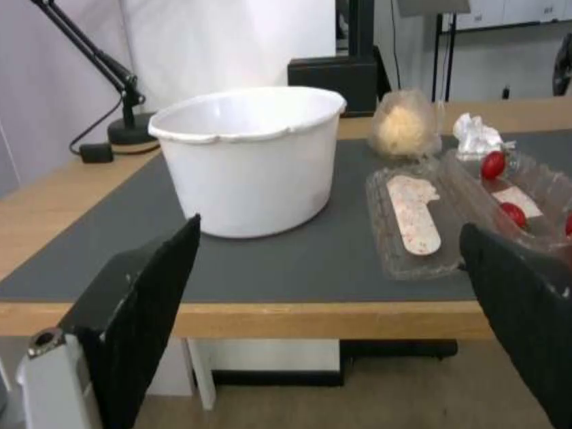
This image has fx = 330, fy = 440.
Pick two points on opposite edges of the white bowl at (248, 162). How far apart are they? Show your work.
True size ~ 17.7 cm
Edge pixels: (170, 175), (334, 149)
Apparent size = sqrt((334 - 170)**2 + (175 - 149)**2) = 166 px
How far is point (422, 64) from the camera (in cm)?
307.3
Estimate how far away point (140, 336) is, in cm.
8.7
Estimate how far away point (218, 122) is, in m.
0.48
